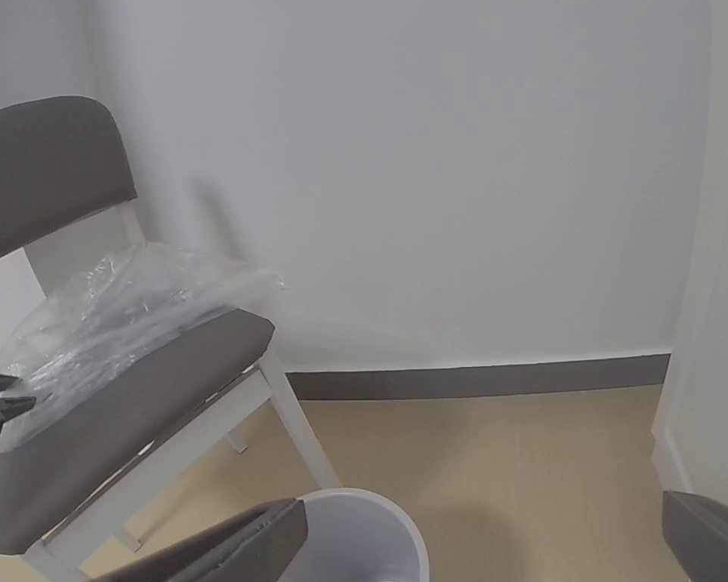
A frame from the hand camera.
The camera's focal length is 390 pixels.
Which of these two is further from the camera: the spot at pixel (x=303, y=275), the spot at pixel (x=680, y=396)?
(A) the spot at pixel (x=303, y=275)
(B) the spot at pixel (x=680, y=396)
(A) the spot at pixel (x=303, y=275)
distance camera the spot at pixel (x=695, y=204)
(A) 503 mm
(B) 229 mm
(A) 503 mm
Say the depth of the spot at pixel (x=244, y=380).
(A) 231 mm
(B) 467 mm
(B) 467 mm
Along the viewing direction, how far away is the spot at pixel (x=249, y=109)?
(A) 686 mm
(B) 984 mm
(A) 686 mm
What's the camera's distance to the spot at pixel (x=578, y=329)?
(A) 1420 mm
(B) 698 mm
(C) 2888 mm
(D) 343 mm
(B) 698 mm
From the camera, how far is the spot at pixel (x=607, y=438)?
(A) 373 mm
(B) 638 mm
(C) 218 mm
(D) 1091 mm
(B) 638 mm
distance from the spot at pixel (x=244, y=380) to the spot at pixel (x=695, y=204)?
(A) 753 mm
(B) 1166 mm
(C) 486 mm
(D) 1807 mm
(A) 753 mm
